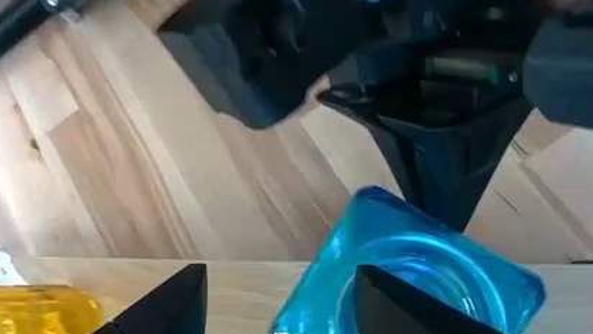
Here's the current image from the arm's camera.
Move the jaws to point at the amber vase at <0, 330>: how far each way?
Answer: Jog 120 mm left and 68 mm down.
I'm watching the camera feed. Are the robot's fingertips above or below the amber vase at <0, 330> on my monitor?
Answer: The robot's fingertips appear above the amber vase at <0, 330> in the camera image.
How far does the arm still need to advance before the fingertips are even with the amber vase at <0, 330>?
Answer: 78 mm ahead.
